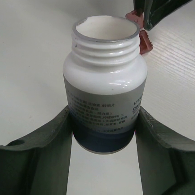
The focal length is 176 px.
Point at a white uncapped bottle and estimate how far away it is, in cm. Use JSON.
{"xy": [104, 78], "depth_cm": 9.0}
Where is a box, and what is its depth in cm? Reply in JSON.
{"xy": [145, 42], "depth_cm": 30.0}
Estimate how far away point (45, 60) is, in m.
0.330
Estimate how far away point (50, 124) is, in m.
0.102
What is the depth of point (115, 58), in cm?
8.8
